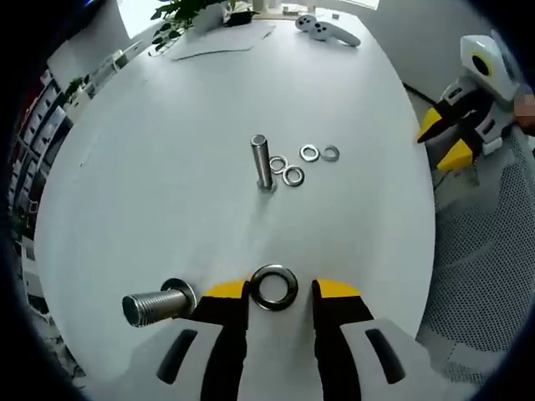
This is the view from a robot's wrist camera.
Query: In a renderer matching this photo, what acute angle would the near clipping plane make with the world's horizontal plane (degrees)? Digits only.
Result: 21
